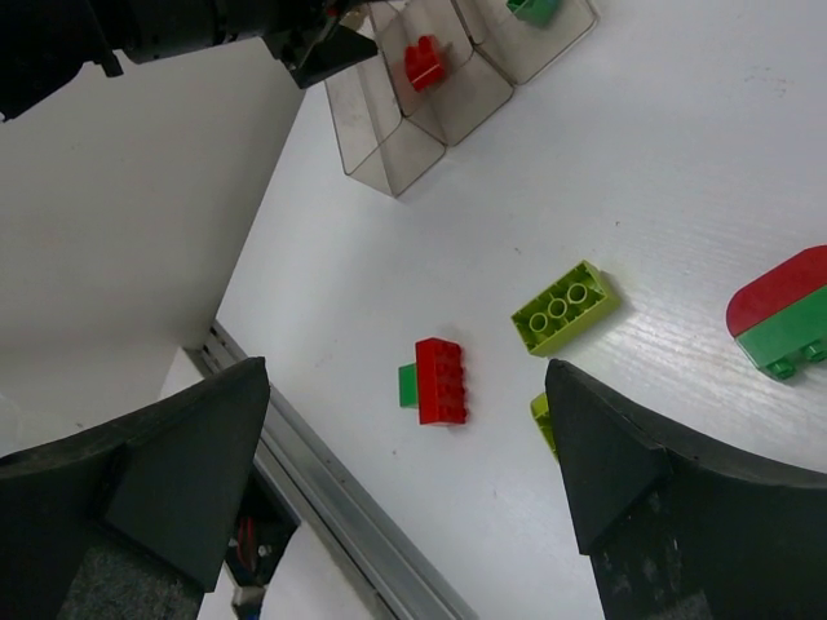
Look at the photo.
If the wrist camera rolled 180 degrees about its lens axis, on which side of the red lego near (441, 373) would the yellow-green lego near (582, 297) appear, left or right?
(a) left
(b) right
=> a
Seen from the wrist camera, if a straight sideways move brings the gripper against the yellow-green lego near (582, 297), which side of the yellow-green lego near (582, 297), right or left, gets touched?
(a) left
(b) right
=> a
